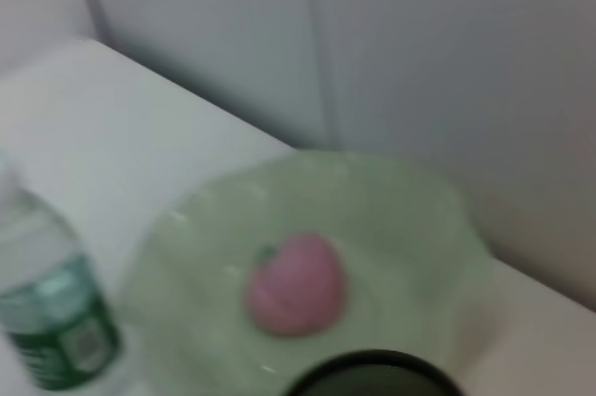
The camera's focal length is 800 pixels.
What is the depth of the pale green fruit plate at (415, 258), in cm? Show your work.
True size ≈ 20.7 cm
Edges: (141, 334), (472, 224)
Size in the image = sqrt((472 - 141)^2 + (334 - 224)^2) = 349 px
Depth = focal length * true size / size in the image = 800 * 20.7 / 349 = 47.4 cm
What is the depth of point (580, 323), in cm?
46.5
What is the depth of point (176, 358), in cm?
48.6
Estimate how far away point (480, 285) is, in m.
0.456
